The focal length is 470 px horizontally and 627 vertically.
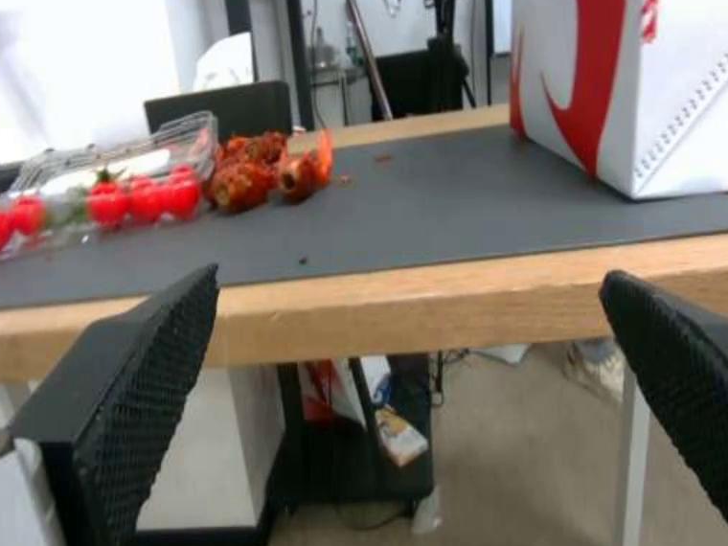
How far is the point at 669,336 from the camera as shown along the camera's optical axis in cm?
9.5

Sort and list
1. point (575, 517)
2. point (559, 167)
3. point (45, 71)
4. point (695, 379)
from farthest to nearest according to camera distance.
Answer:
point (575, 517) → point (45, 71) → point (559, 167) → point (695, 379)

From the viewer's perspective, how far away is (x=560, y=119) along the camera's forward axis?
35.4 cm

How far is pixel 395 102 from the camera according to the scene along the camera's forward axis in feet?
8.867

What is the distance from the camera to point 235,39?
80.6cm

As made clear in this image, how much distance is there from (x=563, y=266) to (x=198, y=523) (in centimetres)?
119.3

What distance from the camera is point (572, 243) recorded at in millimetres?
233

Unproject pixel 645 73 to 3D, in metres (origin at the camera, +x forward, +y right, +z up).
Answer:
(0.248, 0.153, 0.081)

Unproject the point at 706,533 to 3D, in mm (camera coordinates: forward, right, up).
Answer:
(1031, 762, -434)

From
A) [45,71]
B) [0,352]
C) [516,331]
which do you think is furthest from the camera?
[45,71]

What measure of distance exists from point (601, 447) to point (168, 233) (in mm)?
1290

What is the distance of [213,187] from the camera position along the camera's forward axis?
392 mm

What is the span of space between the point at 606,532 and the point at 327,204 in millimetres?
1057

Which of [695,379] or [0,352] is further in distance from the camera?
[0,352]

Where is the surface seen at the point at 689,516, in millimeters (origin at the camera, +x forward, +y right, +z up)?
(1065, 748, -420)

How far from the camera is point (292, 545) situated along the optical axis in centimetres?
115.9

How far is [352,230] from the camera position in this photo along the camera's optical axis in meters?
0.303

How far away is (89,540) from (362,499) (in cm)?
115.3

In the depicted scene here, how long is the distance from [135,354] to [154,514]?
1296 millimetres

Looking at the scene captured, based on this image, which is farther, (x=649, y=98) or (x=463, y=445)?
(x=463, y=445)

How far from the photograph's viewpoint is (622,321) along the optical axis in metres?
0.113

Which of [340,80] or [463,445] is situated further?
[340,80]

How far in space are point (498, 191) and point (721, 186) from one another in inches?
5.03
